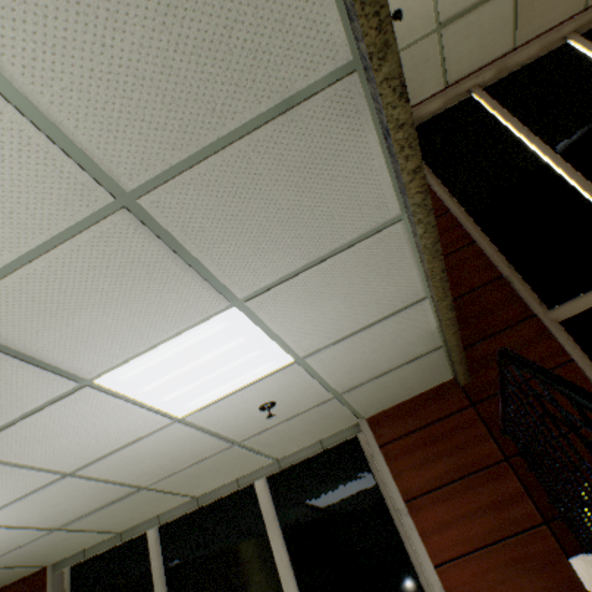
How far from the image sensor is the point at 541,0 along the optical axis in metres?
5.88

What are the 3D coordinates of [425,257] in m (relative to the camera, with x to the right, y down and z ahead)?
(0.70, -0.23, 2.68)

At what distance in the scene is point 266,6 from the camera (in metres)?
1.30

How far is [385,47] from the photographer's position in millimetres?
1471

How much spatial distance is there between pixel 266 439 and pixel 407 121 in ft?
11.6

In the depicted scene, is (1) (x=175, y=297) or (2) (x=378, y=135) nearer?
(2) (x=378, y=135)

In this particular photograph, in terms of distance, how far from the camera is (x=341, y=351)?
3.56 m

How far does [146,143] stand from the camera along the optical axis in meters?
1.53

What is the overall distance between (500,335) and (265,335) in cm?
302

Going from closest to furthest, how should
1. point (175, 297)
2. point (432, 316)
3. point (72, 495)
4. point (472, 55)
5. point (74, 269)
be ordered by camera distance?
point (74, 269), point (175, 297), point (432, 316), point (72, 495), point (472, 55)

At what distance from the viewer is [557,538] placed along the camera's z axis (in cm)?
431

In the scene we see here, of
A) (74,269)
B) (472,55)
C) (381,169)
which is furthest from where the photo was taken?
(472,55)

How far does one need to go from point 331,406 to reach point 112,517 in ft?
8.39

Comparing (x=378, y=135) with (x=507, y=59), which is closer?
(x=378, y=135)

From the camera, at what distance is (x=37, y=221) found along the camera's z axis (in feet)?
5.35

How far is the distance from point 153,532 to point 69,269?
4.55 metres

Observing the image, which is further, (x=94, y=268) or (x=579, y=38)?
(x=579, y=38)

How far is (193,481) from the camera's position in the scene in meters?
4.87

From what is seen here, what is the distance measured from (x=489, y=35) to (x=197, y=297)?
5.86m

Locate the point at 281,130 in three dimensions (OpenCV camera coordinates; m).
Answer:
(-0.06, -0.63, 1.70)

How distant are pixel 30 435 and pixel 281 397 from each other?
70.9 inches

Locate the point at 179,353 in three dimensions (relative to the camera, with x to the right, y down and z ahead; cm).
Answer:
(-69, 32, 278)

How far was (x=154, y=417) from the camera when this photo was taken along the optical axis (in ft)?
11.1
